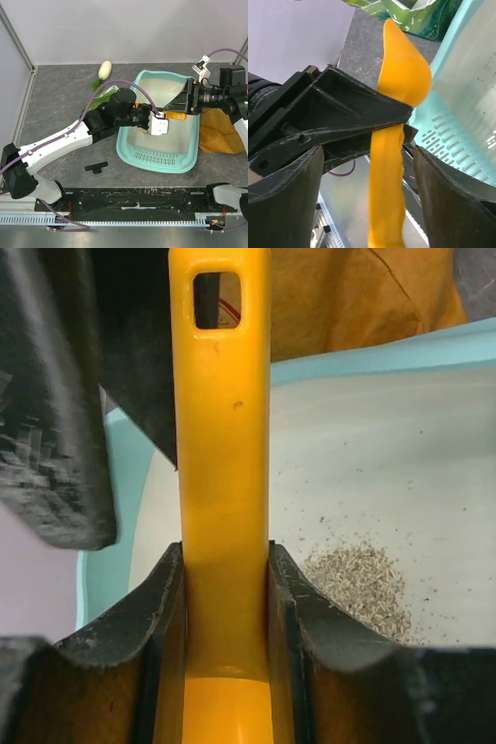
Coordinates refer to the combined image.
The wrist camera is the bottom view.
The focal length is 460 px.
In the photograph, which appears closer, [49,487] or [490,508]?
[49,487]

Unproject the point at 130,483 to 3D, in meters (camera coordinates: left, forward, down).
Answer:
(0.124, 0.486, -0.013)

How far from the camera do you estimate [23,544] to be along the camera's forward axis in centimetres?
62.9

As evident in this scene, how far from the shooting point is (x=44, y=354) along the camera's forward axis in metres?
0.070

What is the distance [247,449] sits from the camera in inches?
4.23

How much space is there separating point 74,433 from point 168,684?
45 mm

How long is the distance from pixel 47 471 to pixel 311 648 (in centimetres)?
5.3

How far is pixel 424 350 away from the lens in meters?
0.290

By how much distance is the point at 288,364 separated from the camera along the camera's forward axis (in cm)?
33.0

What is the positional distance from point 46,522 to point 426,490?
0.365m

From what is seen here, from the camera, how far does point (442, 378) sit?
373 millimetres

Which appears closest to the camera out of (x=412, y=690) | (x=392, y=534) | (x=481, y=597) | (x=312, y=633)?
(x=412, y=690)

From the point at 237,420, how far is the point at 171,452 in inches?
1.45

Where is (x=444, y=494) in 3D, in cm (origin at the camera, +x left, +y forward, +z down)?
(-16.2, 38.5, -0.1)

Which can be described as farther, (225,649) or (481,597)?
(481,597)

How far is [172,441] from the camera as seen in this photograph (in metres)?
0.135

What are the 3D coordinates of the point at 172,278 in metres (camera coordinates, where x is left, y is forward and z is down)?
(0.017, 0.101, -0.048)

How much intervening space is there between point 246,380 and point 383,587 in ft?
1.099

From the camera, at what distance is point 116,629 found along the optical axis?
8.0 centimetres

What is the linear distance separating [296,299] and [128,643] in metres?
0.321

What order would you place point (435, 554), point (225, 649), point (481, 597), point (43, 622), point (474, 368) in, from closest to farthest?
point (225, 649) < point (474, 368) < point (481, 597) < point (435, 554) < point (43, 622)

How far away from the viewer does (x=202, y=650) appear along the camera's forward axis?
4.71 inches
